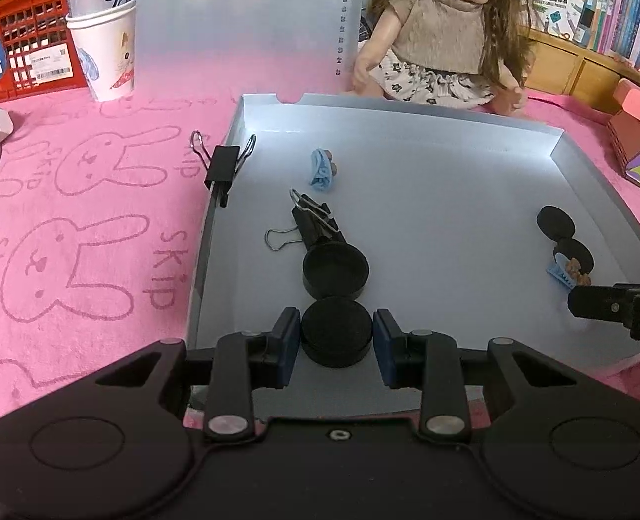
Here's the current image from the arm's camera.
**camera to the spot at pixel column 480, row 266 distance pls
a) 10 centimetres
b) 21 centimetres
c) 14 centimetres**
b

**How far does the spot at pixel column 551, row 324 lie from the point of view of this shot?
a) 19 centimetres
b) 50 centimetres
c) 31 centimetres**
a

**Give me the depth of the spot at pixel column 69, row 19.
a) 23 centimetres
b) 16 centimetres**
a

